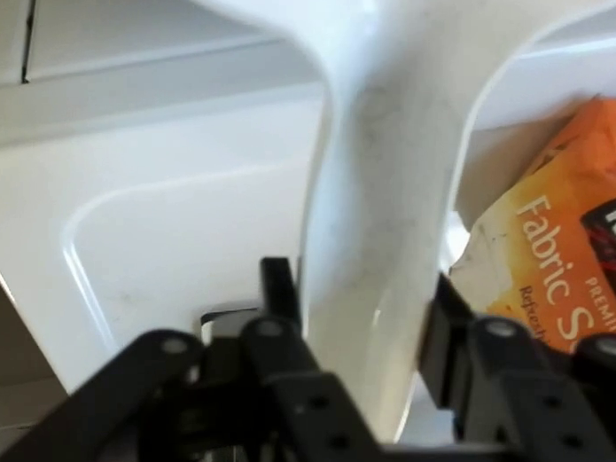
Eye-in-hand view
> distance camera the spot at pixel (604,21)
around 27.8 cm
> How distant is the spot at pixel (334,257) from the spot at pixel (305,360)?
around 4.7 cm
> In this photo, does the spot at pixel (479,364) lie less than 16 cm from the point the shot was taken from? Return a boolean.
true
